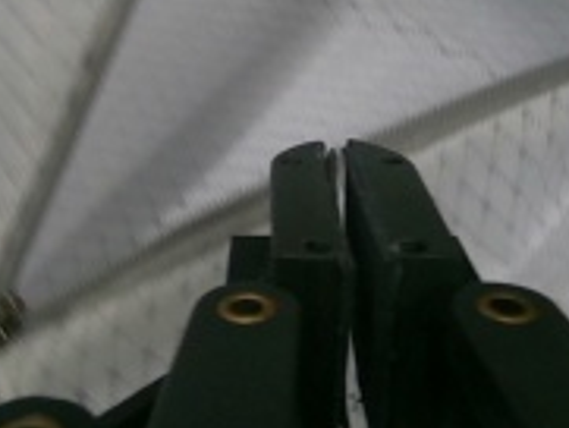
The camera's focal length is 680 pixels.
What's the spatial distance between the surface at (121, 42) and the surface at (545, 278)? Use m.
0.115 m

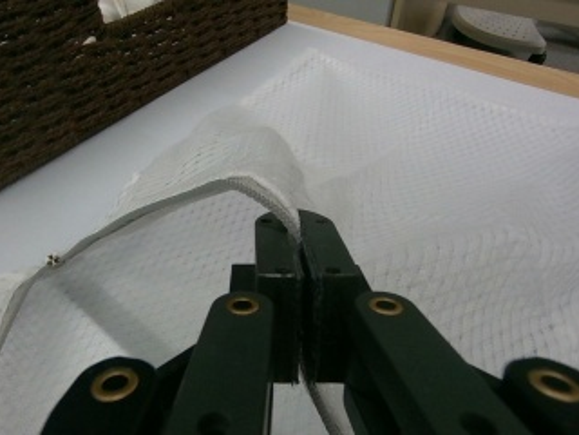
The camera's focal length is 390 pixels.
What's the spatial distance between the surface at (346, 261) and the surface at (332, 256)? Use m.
0.004 m

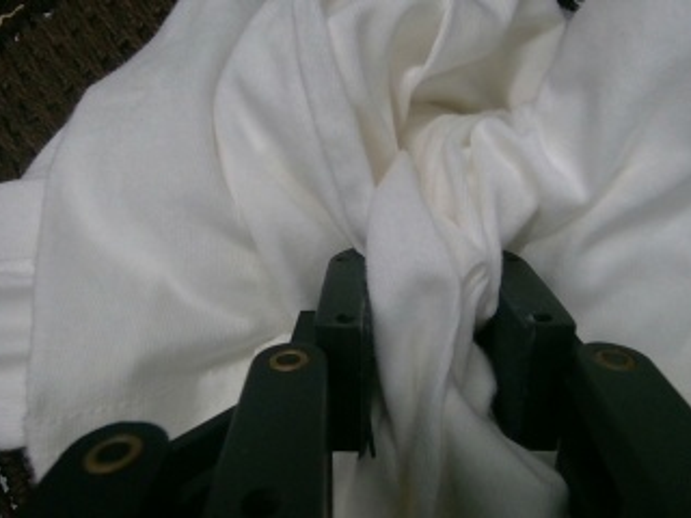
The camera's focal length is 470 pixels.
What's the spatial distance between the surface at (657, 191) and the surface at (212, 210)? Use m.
0.098 m

